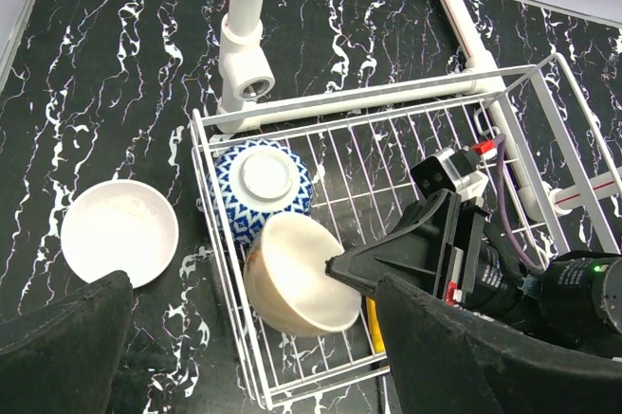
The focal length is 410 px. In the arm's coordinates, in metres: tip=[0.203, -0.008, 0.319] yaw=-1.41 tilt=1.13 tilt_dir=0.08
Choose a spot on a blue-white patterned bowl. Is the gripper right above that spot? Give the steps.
Blue-white patterned bowl: at (262, 171)
Going straight down, the gripper lands at: (208, 317)
Offset right in the image ~ 0.042 m
Offset up in the image ~ 0.131 m
Image right, in the arm's axes = (cos(yaw), sin(yaw)) = (cos(-1.41), sin(-1.41)) = (0.160, -0.987)
Image up, in the arm's axes = (-sin(yaw), cos(yaw)) = (0.987, 0.160)
Move = offset right * image right + offset up * image up = 0.042 * (0.160, -0.987) + 0.131 * (0.987, 0.160) = (0.136, -0.020) m
Goal = tip + move = (0.203, -0.008) + (0.136, -0.020) = (0.339, -0.028) m
Distance to move = sqrt(0.136**2 + (-0.020)**2) = 0.137 m
Lined up (within 0.02 m)? 0.137 >= 0.02, so no
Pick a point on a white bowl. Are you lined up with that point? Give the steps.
White bowl: at (119, 232)
Going straight down, the gripper lands at: (208, 317)
Offset right in the image ~ -0.096 m
Offset up in the image ~ 0.088 m
Image right, in the arm's axes = (cos(yaw), sin(yaw)) = (cos(-1.41), sin(-1.41)) = (0.160, -0.987)
Image up, in the arm's axes = (-sin(yaw), cos(yaw)) = (0.987, 0.160)
Move = offset right * image right + offset up * image up = -0.096 * (0.160, -0.987) + 0.088 * (0.987, 0.160) = (0.071, 0.109) m
Goal = tip + move = (0.203, -0.008) + (0.071, 0.109) = (0.274, 0.101) m
Distance to move = sqrt(0.071**2 + 0.109**2) = 0.130 m
Lined up (within 0.02 m)? 0.130 >= 0.02, so no
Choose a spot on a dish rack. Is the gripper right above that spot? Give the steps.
Dish rack: at (359, 147)
Going straight down, the gripper lands at: (208, 317)
Offset right in the image ~ 0.186 m
Offset up in the image ~ 0.213 m
Image right, in the arm's axes = (cos(yaw), sin(yaw)) = (cos(-1.41), sin(-1.41)) = (0.160, -0.987)
Image up, in the arm's axes = (-sin(yaw), cos(yaw)) = (0.987, 0.160)
Move = offset right * image right + offset up * image up = 0.186 * (0.160, -0.987) + 0.213 * (0.987, 0.160) = (0.240, -0.150) m
Goal = tip + move = (0.203, -0.008) + (0.240, -0.150) = (0.443, -0.158) m
Distance to move = sqrt(0.240**2 + (-0.150)**2) = 0.283 m
Lined up (within 0.02 m)? 0.283 >= 0.02, so no
